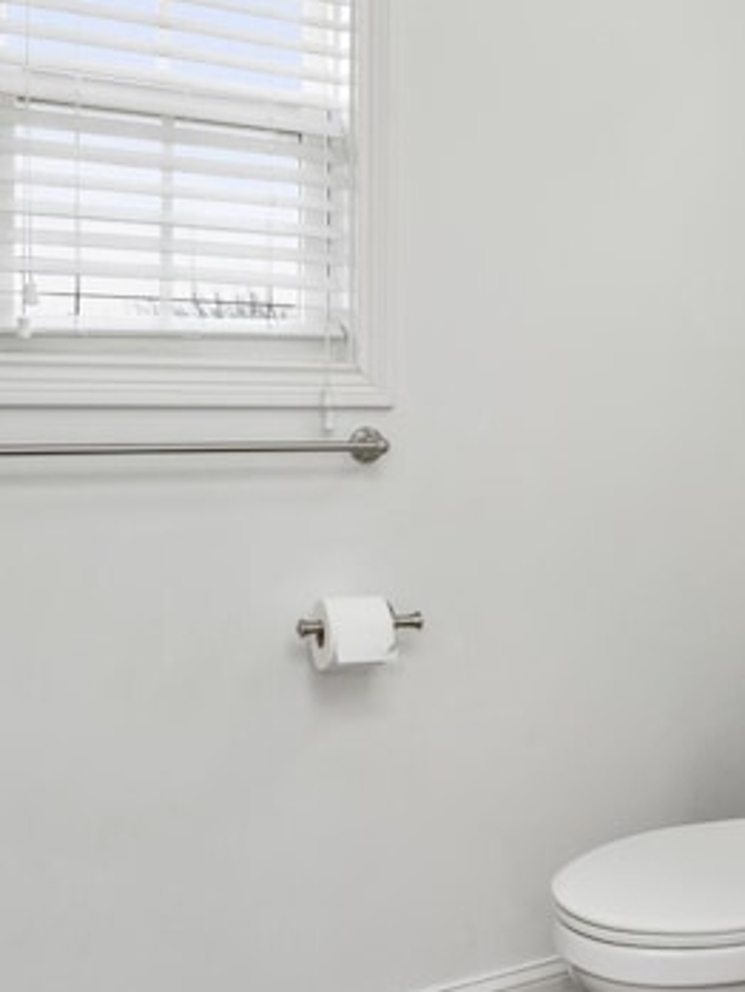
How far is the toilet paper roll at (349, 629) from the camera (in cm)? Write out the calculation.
Edges: (309, 644), (398, 644)
True size ≈ 14.3 cm
Apparent size = 398 - 309 = 89 px
Focal length ≈ 1240 px
Distance from the camera = focal length * true size / apparent size = 1240 * 14.3 / 89 = 199.2 cm
